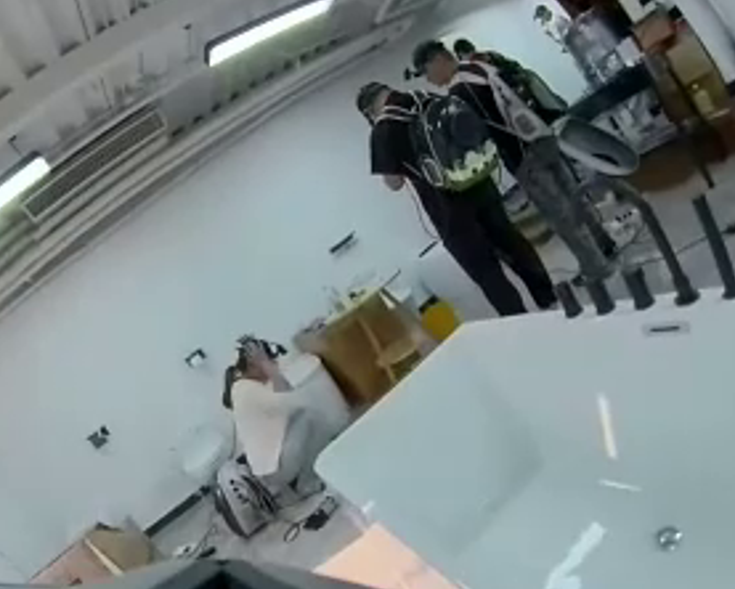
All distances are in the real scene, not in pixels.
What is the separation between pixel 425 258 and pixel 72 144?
2818 mm

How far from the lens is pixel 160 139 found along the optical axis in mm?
2544

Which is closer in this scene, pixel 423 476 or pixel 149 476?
pixel 423 476

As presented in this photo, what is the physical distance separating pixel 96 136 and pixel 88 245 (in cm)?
95.9

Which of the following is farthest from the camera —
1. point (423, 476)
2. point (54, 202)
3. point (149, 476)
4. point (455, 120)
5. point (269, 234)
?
point (269, 234)

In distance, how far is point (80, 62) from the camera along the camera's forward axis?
1.544 metres

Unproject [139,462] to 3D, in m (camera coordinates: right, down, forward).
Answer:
(-1.709, 1.303, 2.584)

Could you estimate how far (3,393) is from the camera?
2.215m

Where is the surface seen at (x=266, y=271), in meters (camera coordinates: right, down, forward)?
(-0.804, -0.197, 3.257)

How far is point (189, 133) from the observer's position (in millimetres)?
2789

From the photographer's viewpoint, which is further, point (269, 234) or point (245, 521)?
point (269, 234)

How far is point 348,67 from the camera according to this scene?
3851mm

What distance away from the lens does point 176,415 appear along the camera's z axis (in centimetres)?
277.2

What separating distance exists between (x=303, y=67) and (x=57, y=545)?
4.545 m

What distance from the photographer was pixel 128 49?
1.677m

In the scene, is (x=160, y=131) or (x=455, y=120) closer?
(x=455, y=120)

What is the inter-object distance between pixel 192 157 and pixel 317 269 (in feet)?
4.499

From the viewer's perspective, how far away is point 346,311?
2.354 metres

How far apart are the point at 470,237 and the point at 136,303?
2.399 meters

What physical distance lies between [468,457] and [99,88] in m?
2.582

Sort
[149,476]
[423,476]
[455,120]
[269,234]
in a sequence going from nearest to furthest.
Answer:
1. [423,476]
2. [455,120]
3. [149,476]
4. [269,234]

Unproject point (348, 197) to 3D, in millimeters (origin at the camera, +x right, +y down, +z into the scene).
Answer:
(-143, -852, 3649)

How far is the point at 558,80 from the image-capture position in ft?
14.459
